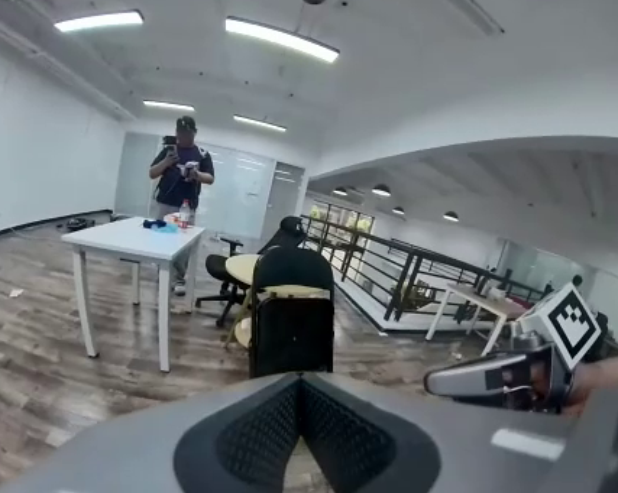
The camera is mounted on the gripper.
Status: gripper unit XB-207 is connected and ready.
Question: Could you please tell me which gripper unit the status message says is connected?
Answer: XB-207

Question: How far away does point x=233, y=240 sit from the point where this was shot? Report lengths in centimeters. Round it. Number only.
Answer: 208

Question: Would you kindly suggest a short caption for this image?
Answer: Gripper view of an upstairs office

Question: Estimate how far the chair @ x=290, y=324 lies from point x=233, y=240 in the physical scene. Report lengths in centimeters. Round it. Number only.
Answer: 136

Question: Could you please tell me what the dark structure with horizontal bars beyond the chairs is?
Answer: It is a railing.

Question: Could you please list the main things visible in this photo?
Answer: There are tables, chairs, a standing person, a bottle, a dark railing, ceiling lights and a gripper with a black and white marker.

